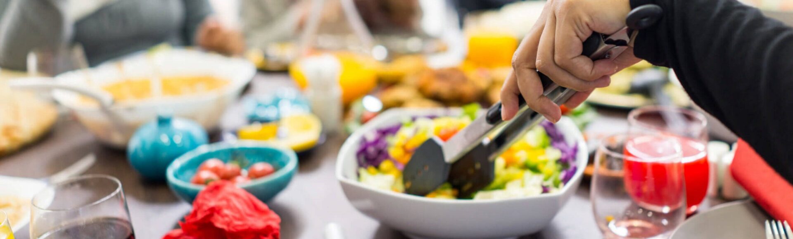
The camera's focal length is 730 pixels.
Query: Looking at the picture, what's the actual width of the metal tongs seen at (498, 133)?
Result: 3.8 cm
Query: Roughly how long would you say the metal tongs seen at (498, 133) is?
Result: 29.3 cm
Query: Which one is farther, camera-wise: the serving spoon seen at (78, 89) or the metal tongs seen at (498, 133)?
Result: The serving spoon
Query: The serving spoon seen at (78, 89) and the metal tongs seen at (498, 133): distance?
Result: 50.0 cm
